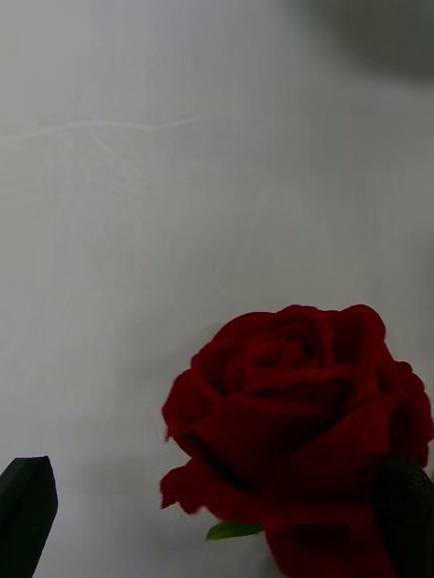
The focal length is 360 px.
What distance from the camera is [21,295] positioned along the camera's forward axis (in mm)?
144

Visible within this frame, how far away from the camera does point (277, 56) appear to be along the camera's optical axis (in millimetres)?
149

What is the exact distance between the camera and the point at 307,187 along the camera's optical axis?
151 millimetres

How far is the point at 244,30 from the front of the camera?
0.148 m

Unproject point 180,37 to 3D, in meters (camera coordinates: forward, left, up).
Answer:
(0.147, 0.015, 0.104)

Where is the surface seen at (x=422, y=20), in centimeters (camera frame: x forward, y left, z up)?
(15.3, -8.8, 11.6)

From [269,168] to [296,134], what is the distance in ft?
0.061

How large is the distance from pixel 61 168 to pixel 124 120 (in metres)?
0.032

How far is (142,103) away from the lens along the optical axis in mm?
146

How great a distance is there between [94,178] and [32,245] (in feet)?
0.121

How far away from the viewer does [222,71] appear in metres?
0.148

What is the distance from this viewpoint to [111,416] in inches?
5.79

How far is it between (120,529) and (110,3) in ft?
0.714

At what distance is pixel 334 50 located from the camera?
15.1 centimetres

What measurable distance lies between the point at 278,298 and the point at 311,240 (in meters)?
0.028

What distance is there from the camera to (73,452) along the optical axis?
5.76 inches

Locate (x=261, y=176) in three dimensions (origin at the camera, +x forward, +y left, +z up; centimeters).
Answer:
(15.0, -1.8, 4.7)

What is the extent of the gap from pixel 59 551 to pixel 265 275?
14.3 cm
